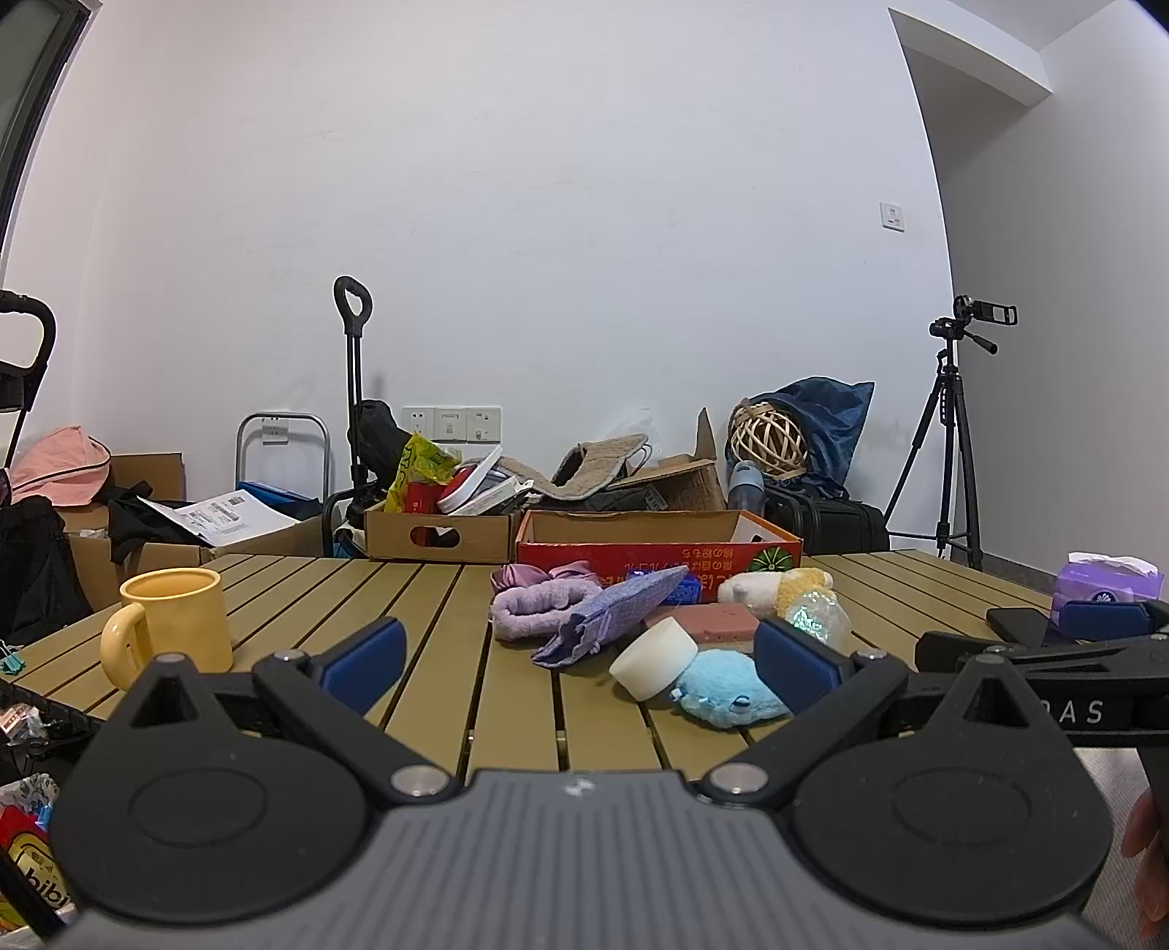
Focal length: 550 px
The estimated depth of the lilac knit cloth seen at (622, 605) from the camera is 423 millimetres.
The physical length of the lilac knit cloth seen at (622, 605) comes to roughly 150 millimetres.
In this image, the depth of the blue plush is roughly 325 millimetres.
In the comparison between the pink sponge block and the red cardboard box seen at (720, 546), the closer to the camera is the pink sponge block.
